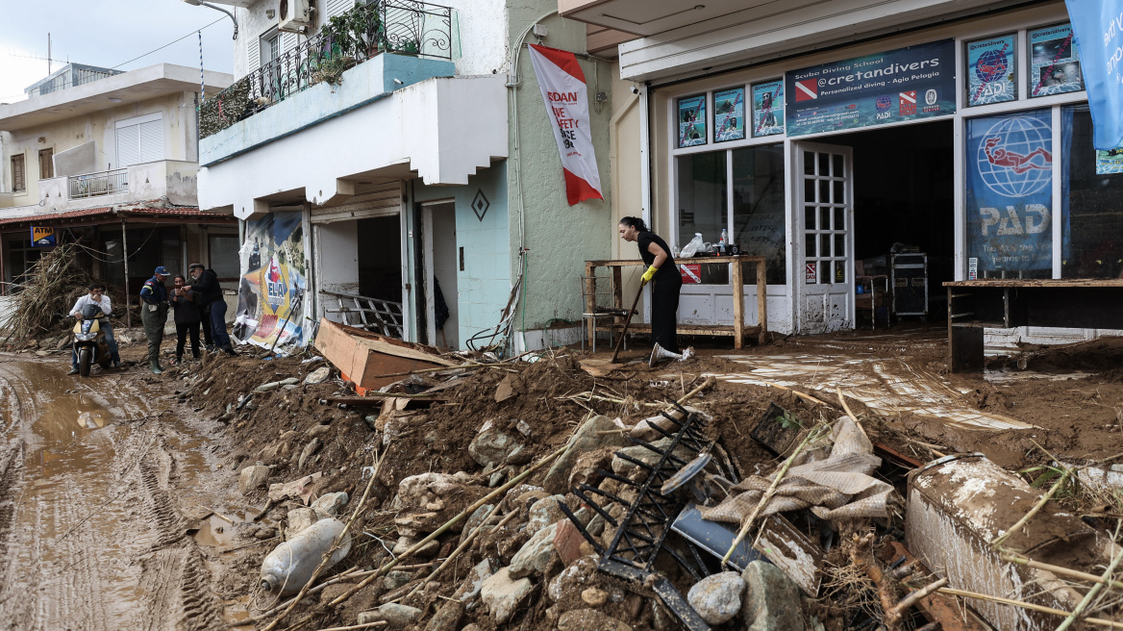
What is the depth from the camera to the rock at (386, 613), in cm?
441.4
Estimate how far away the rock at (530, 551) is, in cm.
417.6
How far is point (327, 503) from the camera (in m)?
6.117
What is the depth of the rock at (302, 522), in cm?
591.0
